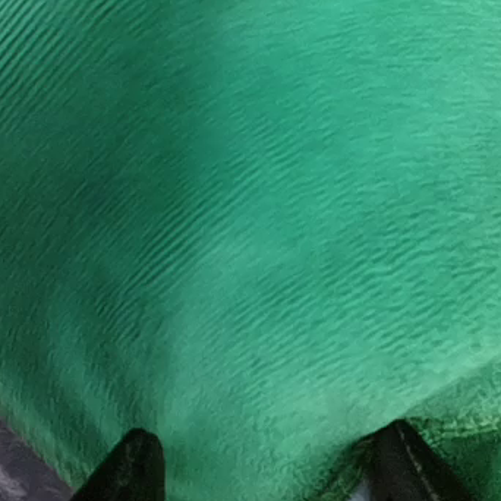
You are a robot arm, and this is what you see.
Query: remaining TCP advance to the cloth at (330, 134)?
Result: 27mm.
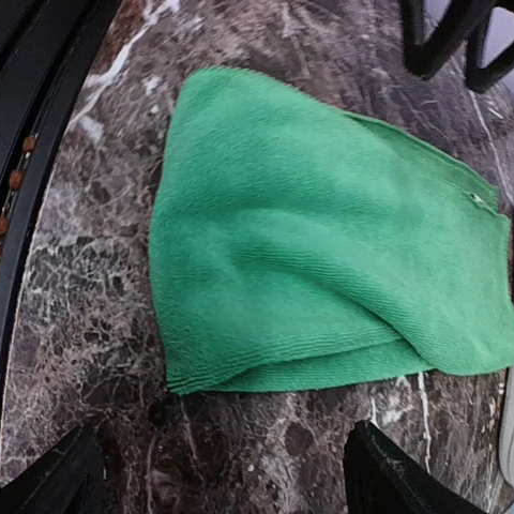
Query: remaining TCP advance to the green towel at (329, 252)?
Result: 83mm.
